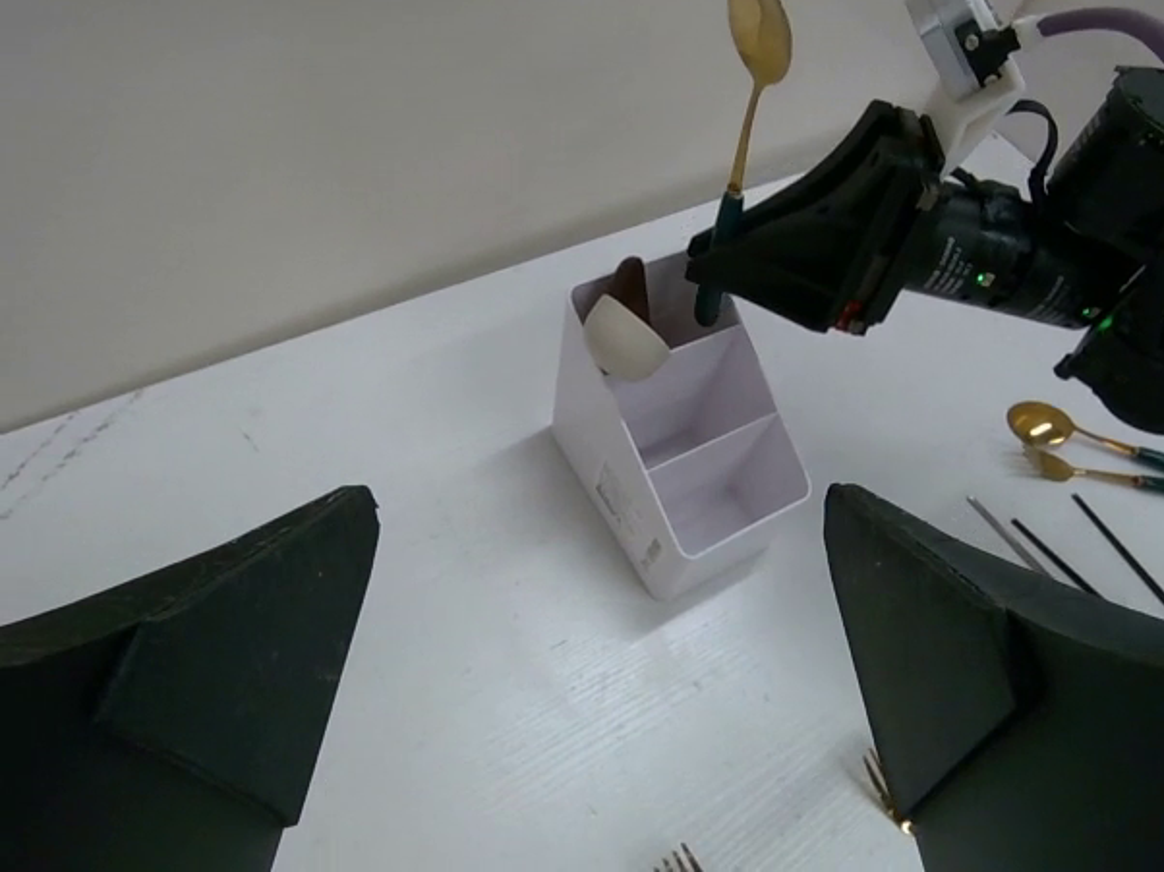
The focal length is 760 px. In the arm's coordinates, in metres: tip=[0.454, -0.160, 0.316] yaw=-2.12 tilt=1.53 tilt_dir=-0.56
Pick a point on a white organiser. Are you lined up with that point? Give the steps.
White organiser: pixel (685, 457)
Where the gripper would land if lowered vertically: (518, 796)
Error right in the picture ≈ 0.075 m
Error up in the picture ≈ 0.156 m
Picture right, in the arm's axes = (cos(yaw), sin(yaw)) = (cos(-2.12), sin(-2.12)) = (-0.522, -0.853)
Picture up, in the arm's axes = (-sin(yaw), cos(yaw)) = (0.853, -0.522)
Move = error right × picture right + error up × picture up = 0.075 × (-0.522, -0.853) + 0.156 × (0.853, -0.522) = (0.094, -0.145) m
New position = tip + move = (0.454, -0.160) + (0.094, -0.145) = (0.548, -0.305) m
Distance to move = √(0.094² + (-0.145)²) = 0.173 m
Lined up (within 0.02 m)? 0.173 ≥ 0.02, so no
